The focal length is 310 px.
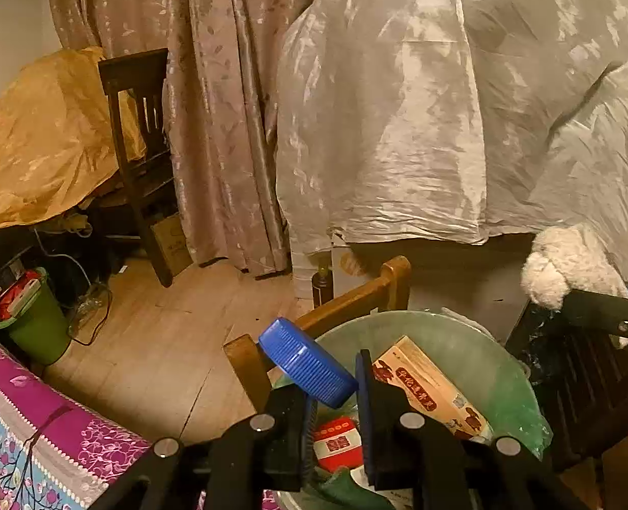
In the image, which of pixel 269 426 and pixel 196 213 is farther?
pixel 196 213

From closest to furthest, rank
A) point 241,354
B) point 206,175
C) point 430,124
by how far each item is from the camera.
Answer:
point 241,354 → point 430,124 → point 206,175

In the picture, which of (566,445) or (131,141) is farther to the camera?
(131,141)

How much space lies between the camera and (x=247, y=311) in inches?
44.34

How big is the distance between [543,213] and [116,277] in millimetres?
1690

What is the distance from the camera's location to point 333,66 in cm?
56.9

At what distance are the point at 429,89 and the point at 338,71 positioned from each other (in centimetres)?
25.5

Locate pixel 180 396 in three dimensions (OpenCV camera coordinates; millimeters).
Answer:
(-426, 427, 840)

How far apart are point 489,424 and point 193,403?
834 mm

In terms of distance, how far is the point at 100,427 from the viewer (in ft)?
0.851

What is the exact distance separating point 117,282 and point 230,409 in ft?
3.100

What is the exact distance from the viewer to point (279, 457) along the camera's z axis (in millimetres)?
65

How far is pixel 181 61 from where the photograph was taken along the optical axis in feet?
2.971

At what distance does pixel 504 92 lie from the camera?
35.7cm

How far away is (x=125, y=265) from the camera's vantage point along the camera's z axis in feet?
4.655

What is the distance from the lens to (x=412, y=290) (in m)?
0.665

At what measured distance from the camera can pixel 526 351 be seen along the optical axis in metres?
0.568

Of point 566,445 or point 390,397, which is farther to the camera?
point 566,445

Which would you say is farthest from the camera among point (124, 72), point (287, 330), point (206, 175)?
point (206, 175)

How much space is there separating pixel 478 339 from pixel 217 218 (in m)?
1.132

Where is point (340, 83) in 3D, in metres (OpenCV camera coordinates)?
(0.045, -0.335, 0.538)

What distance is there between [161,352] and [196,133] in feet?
2.664

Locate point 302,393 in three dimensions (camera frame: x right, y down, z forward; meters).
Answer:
(-0.004, 0.043, 0.090)
